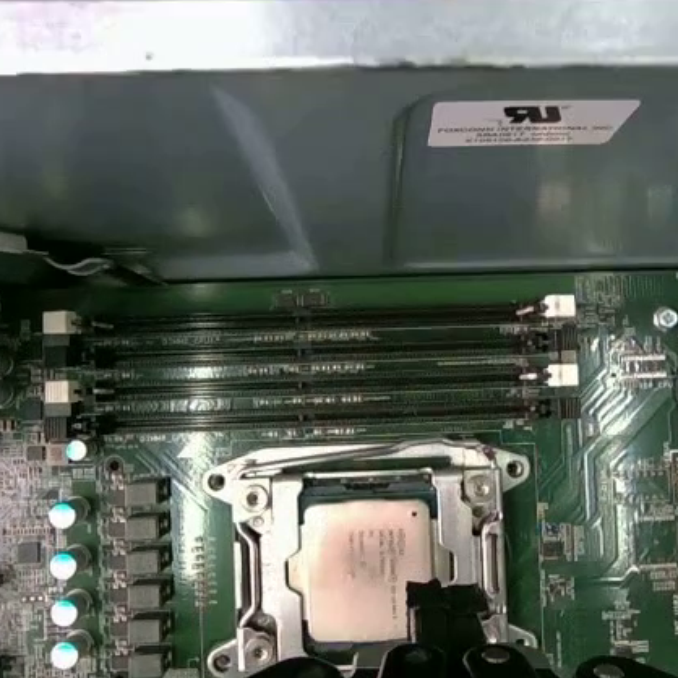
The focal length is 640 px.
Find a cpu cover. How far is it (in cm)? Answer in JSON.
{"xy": [273, 575], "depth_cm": 19.4}
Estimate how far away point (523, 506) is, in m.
0.20
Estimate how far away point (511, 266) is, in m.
0.20
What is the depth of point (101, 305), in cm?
20.2
